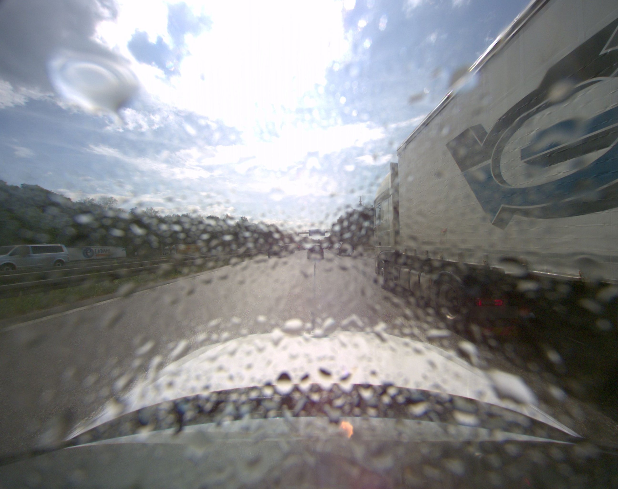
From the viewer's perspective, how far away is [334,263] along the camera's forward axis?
59.3ft

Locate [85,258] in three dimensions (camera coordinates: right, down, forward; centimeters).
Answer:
(-2005, 135, 2039)

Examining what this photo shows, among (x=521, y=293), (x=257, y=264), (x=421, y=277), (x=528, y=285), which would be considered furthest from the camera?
(x=257, y=264)

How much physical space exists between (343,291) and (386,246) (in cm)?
201

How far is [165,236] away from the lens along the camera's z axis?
184 ft

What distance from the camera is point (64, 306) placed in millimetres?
6118

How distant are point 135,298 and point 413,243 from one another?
7814 mm

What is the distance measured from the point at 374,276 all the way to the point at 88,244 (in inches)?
3031

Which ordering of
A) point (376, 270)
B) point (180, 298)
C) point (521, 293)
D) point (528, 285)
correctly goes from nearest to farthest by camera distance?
point (528, 285) < point (521, 293) < point (180, 298) < point (376, 270)

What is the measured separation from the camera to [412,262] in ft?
22.0

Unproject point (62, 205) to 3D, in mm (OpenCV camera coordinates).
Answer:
(-64291, -9519, 59278)

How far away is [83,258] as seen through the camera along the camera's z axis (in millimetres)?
20174

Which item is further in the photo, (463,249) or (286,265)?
(286,265)

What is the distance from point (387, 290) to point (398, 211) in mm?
2496

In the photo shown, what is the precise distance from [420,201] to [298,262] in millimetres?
15355

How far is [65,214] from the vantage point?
5885 cm

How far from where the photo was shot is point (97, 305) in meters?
6.04

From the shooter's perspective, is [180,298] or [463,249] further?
[180,298]

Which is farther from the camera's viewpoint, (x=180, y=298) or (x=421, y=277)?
(x=180, y=298)

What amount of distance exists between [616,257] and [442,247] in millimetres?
2496

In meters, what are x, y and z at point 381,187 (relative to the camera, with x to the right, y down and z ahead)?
(2.30, -1.85, 7.81)

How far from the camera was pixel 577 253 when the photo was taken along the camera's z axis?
82.4 inches

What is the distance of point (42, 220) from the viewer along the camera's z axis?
31.8 metres
